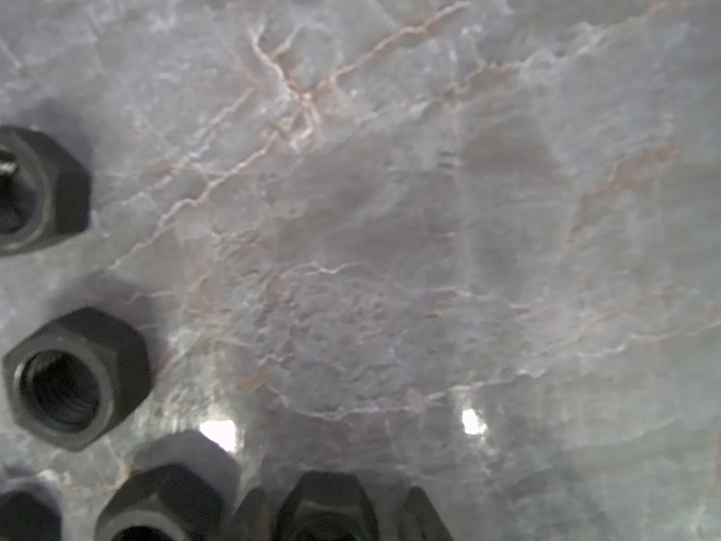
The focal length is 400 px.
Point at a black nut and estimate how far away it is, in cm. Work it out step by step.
Position in the image: (326, 521)
Opposite edges: (276, 532), (378, 532)
Size in pixels = 378 - 276 = 102 px
True size ~ 2.2 cm
Distance from the camera = focal length * true size / size in pixels = 400 * 2.2 / 102 = 8.6 cm
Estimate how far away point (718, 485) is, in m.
0.092
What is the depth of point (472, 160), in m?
0.081
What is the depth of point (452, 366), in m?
0.089
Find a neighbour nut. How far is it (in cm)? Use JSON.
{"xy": [157, 521], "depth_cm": 8.2}
